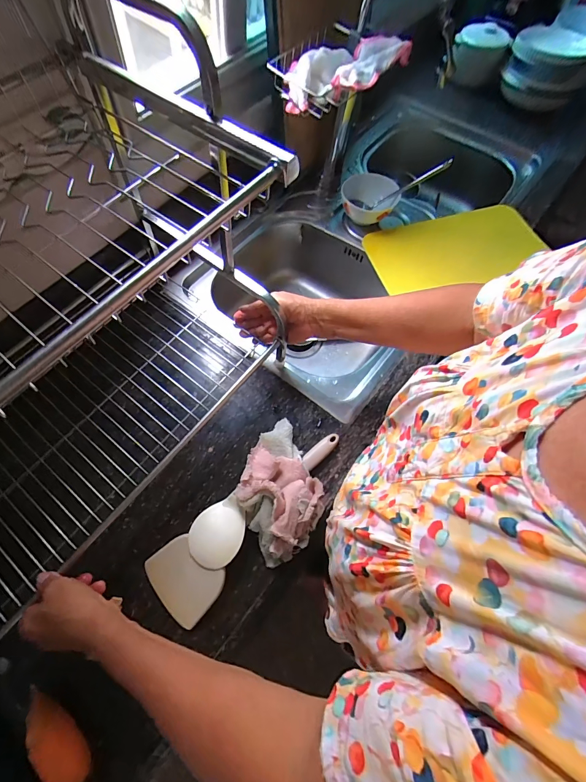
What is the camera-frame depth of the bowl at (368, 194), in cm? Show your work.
Edge pixels: (340, 198), (400, 198)
True size across the line of sight ≈ 12.4 cm
Size in the image = 400 − 340 = 60 px
Focal length ≈ 350 px
Depth = focal length × true size ÷ size in the image = 350 × 12.4 ÷ 60 = 72.3 cm
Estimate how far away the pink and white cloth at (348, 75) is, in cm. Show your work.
Edge pixels: (287, 88), (412, 46)
True size across the line of sight ≈ 20.3 cm
Size in the image = √((412 − 287)² + (88 − 46)²) = 132 px
Depth = focal length × true size ÷ size in the image = 350 × 20.3 ÷ 132 = 53.8 cm
